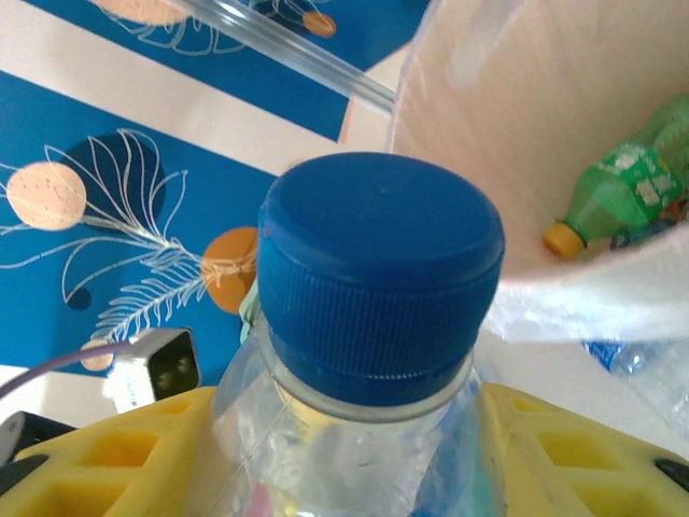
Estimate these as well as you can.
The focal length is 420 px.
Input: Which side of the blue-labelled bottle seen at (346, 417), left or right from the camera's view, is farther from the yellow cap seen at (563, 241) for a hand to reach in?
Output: left
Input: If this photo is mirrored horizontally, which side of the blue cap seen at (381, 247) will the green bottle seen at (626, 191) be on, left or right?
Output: left
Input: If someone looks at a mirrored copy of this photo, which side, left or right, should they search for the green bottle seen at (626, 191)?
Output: left
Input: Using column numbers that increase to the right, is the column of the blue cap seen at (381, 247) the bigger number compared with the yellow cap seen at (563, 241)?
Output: no
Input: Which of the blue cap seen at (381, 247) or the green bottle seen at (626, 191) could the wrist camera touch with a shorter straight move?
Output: the blue cap
